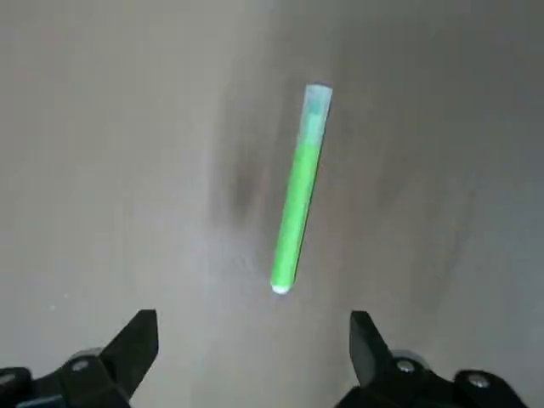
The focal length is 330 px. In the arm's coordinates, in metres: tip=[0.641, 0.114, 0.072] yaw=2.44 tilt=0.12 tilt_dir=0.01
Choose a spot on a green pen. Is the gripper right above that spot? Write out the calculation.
Green pen: pixel (318, 95)
Going straight down, the gripper lands at: (271, 265)
Offset right in the image ≈ 0.028 m
Offset up in the image ≈ 0.106 m
Image right, in the arm's axes = (cos(yaw), sin(yaw)) = (cos(2.44), sin(2.44)) = (-0.764, 0.645)
Image up, in the arm's axes = (-sin(yaw), cos(yaw)) = (-0.645, -0.764)
Move = offset right × image right + offset up × image up = 0.028 × (-0.764, 0.645) + 0.106 × (-0.645, -0.764) = (-0.090, -0.063) m
New position = tip + move = (0.641, 0.114) + (-0.090, -0.063) = (0.551, 0.051) m
Length of the move = √((-0.090)² + (-0.063)²) = 0.110 m
Lined up (within 0.02 m)? 0.110 ≥ 0.02, so no
